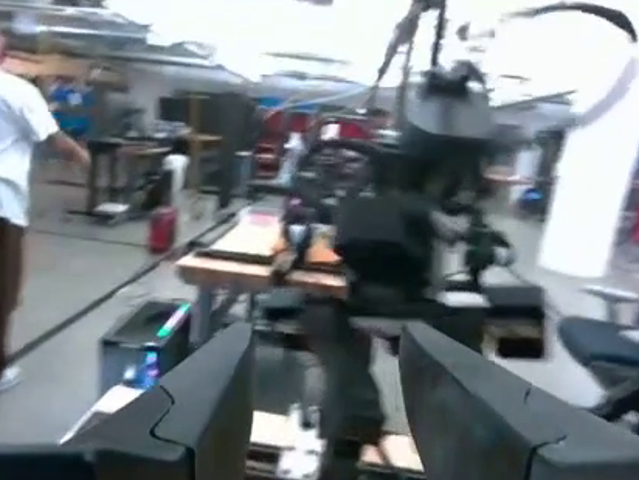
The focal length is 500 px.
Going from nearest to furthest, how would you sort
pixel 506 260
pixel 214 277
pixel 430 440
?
pixel 430 440 → pixel 506 260 → pixel 214 277

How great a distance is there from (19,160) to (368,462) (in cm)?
211.3

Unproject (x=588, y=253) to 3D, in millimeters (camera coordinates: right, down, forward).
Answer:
(2587, 140, 4997)

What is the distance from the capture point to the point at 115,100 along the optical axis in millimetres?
5280

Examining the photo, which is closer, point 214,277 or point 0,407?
point 214,277

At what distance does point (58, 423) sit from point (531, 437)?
8.084 ft

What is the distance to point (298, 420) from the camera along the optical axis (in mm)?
794

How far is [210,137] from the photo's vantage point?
17.717 feet

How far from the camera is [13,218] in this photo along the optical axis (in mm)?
2139

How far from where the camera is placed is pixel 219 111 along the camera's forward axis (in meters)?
5.339

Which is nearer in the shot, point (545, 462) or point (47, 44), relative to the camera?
point (545, 462)

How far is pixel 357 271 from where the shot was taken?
0.332m

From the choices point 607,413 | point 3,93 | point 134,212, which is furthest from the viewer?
point 134,212

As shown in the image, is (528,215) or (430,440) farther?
(528,215)

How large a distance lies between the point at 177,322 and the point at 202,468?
2.014m

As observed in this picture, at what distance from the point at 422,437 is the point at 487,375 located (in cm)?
2.1

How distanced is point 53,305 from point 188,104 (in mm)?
2791

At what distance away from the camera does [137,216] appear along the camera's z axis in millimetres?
5710

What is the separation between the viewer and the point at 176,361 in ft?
6.312

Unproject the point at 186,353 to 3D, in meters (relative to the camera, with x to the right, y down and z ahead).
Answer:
(-0.549, 0.468, 2.028)

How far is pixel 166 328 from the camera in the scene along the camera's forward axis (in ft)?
6.237

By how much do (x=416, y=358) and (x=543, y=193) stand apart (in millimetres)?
5706

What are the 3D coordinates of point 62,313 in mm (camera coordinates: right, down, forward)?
(-1711, 486, 3219)
